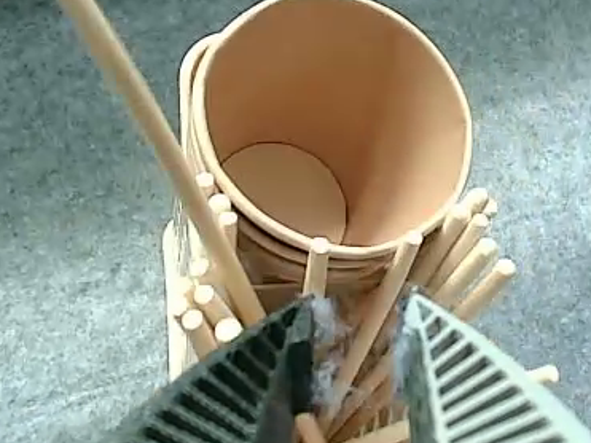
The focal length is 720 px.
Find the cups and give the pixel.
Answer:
[327,110]

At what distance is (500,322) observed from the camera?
390 millimetres

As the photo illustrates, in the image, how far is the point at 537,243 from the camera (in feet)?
1.350

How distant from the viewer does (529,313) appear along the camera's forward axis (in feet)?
1.274

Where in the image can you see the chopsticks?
(446,262)

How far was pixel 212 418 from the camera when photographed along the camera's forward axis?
104 mm

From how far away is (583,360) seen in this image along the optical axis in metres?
0.365

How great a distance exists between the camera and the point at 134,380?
354 millimetres
